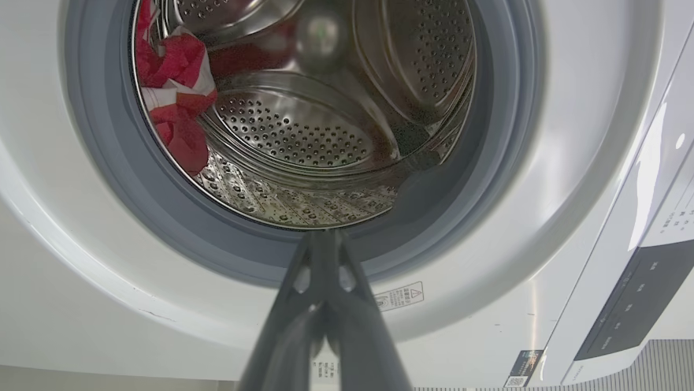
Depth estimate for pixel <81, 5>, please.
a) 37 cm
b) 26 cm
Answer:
b
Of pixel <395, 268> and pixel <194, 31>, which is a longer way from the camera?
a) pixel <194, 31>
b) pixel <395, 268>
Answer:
a
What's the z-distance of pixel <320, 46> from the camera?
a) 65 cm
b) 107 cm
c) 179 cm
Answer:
a
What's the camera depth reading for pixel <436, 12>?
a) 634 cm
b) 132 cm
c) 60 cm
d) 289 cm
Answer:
c
